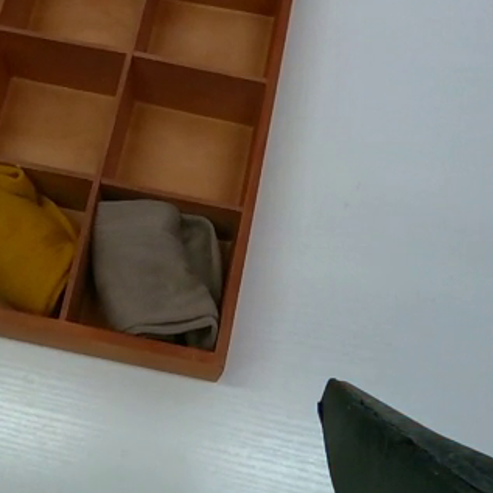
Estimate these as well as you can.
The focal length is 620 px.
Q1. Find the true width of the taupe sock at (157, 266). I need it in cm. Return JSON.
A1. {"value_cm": 7.1}

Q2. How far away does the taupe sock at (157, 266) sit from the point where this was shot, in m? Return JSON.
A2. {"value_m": 0.327}

